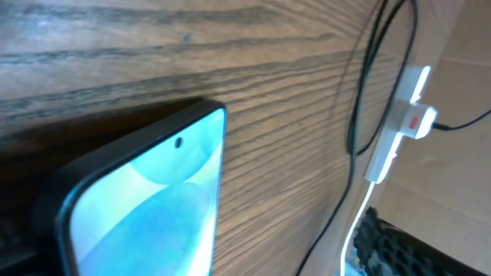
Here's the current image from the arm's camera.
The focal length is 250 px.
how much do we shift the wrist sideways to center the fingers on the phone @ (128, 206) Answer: I'd say 3 cm left.
